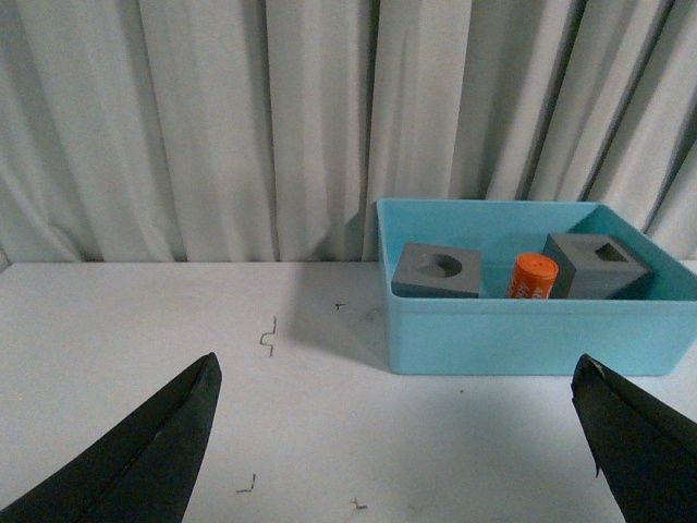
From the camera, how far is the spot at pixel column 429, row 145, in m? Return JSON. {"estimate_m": 0.53}
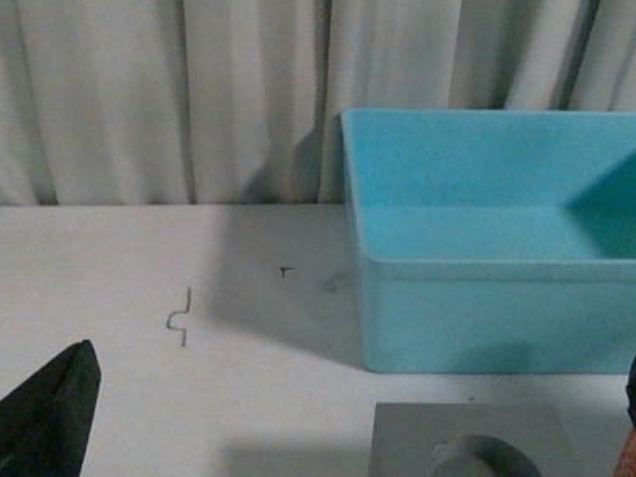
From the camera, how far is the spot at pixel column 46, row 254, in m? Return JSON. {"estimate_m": 0.56}
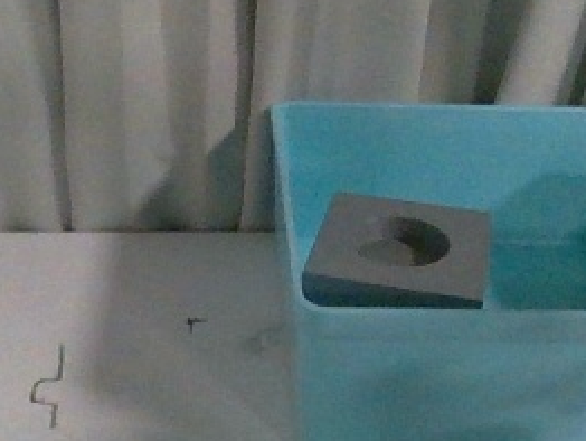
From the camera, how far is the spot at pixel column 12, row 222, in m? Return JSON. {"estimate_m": 0.62}
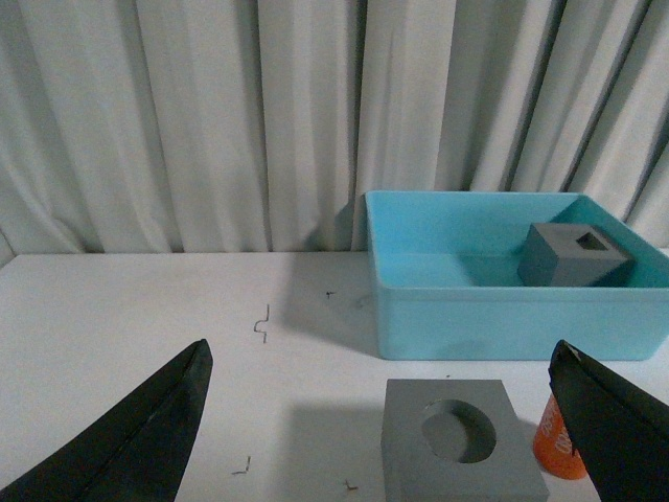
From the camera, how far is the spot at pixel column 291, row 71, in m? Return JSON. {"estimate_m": 0.48}
